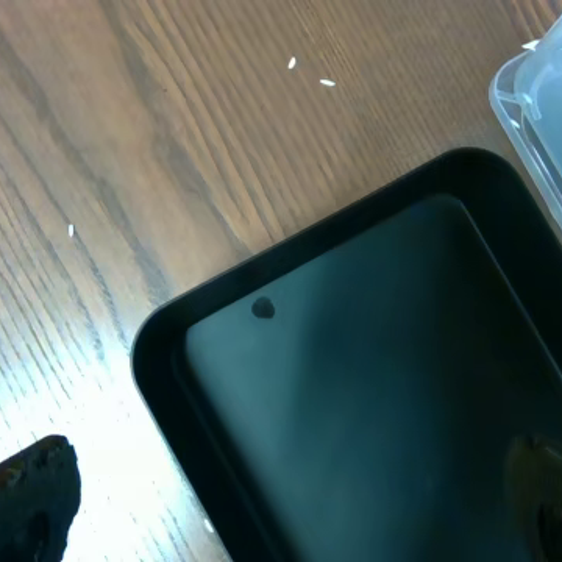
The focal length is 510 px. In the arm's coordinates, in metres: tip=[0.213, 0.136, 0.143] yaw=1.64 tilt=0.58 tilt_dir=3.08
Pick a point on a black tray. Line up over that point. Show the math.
Black tray: at (345, 373)
Spot straight below the gripper: (259, 387)
Error right in the image ≈ 0.043 m
Error up in the image ≈ 0.006 m
Image right, in the arm's axes = (cos(yaw), sin(yaw)) = (cos(1.64), sin(1.64)) = (-0.069, 0.998)
Image up, in the arm's axes = (-sin(yaw), cos(yaw)) = (-0.998, -0.069)
Move = error right * image right + error up * image up = 0.043 * (-0.069, 0.998) + 0.006 * (-0.998, -0.069) = (-0.009, 0.042) m
New position = tip + move = (0.213, 0.136) + (-0.009, 0.042) = (0.204, 0.178) m
Length of the move = sqrt((-0.009)^2 + 0.042^2) = 0.043 m
Lined up to begin with (within 0.02 m)? 0.043 >= 0.02, so no
